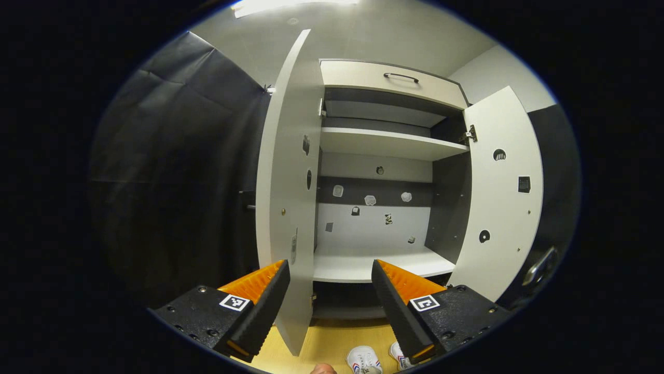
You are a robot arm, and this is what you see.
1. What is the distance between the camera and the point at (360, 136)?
Roughly 41.7 cm.
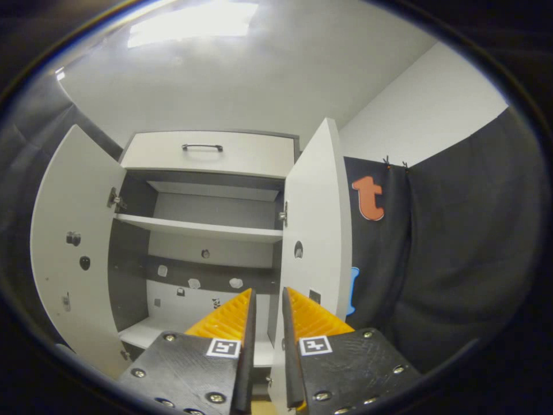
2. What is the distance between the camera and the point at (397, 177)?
Roughly 98.0 cm.
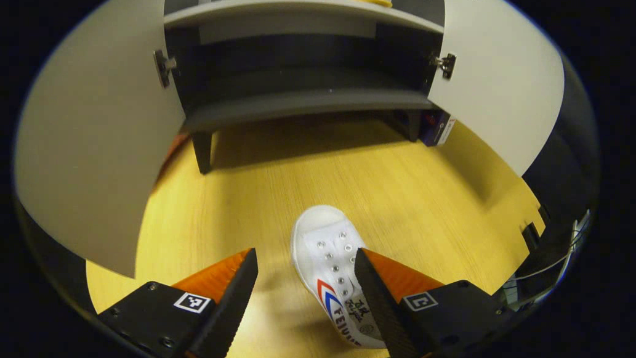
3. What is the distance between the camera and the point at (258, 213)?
Roughly 26.9 cm.
